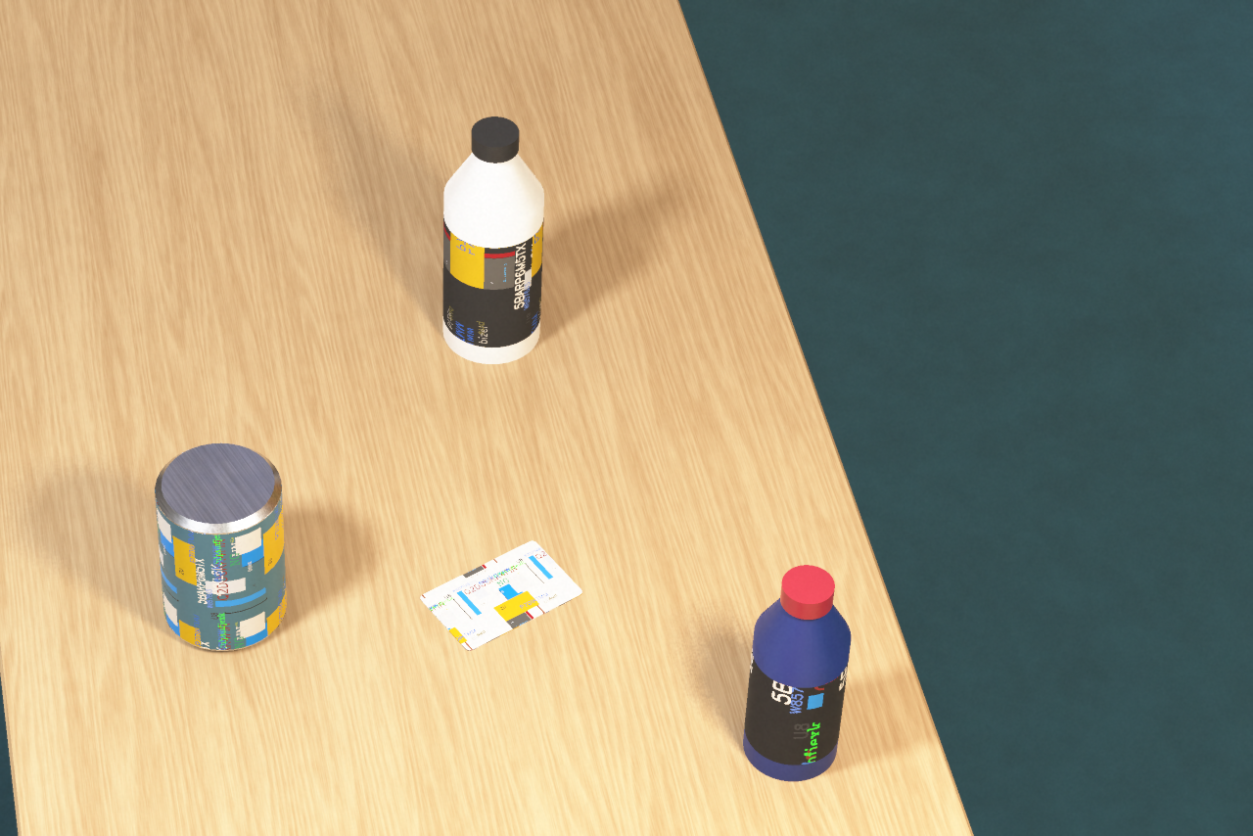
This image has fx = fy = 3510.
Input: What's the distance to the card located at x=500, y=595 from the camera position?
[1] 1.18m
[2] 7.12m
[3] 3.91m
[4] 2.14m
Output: 4
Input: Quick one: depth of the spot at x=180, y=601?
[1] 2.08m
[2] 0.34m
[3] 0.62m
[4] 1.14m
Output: 1
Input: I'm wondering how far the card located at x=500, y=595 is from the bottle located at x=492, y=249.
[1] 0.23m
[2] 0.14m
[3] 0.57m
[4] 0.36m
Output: 1
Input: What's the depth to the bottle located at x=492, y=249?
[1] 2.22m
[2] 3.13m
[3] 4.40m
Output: 1
